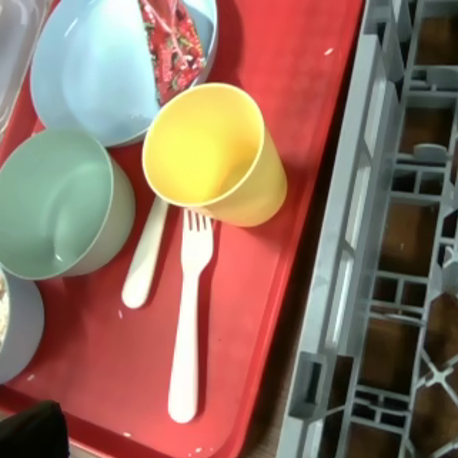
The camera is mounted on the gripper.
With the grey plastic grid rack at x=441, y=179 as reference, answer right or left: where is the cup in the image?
left

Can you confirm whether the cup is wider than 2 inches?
yep

